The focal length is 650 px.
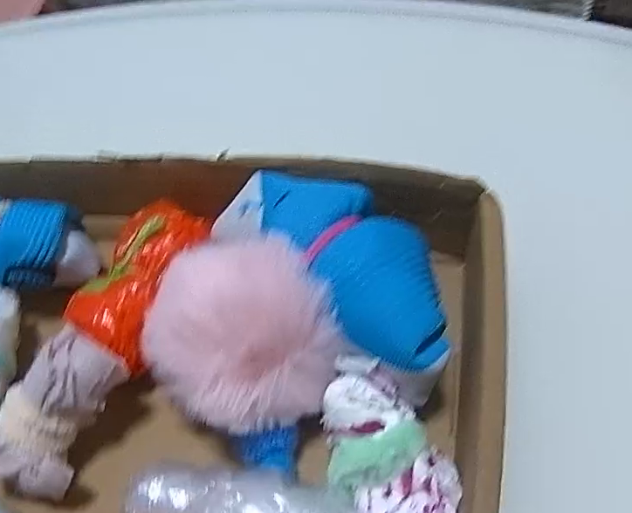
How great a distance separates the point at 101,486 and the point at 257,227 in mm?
94

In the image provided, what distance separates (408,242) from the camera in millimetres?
182

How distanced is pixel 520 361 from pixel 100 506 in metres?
0.148

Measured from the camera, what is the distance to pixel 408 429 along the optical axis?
0.167 meters

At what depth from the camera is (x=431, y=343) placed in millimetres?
174

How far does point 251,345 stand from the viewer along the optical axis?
16.6 centimetres

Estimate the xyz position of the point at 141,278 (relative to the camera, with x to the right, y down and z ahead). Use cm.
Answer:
(-5.1, 0.6, 18.5)

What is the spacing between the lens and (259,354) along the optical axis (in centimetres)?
16.6

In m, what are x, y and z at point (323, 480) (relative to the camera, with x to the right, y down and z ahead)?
(0.003, 0.065, 0.181)

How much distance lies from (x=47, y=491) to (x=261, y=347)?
79 mm

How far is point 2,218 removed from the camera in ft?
0.655

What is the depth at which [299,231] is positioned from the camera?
0.593 ft

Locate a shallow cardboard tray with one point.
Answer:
(489, 357)

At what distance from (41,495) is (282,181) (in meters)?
0.125

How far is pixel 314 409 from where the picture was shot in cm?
17.3
